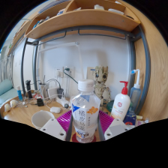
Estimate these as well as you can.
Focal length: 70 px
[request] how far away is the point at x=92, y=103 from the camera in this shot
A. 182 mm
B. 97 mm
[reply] B
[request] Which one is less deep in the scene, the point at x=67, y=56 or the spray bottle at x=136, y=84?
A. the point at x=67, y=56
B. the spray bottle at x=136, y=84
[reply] B
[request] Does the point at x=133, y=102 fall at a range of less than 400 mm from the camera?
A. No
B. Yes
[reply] B
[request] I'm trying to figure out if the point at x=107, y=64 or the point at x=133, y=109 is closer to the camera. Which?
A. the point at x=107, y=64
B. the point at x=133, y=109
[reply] B
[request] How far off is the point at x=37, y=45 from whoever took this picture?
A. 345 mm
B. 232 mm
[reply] A
